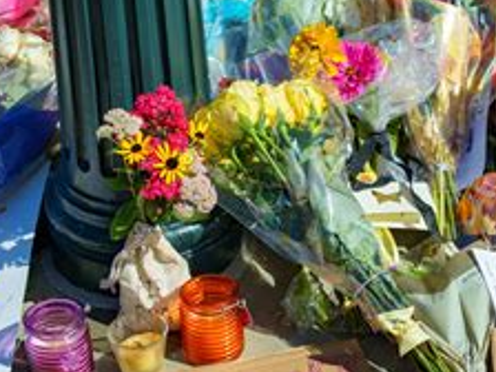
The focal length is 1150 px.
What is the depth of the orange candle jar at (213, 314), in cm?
264.2
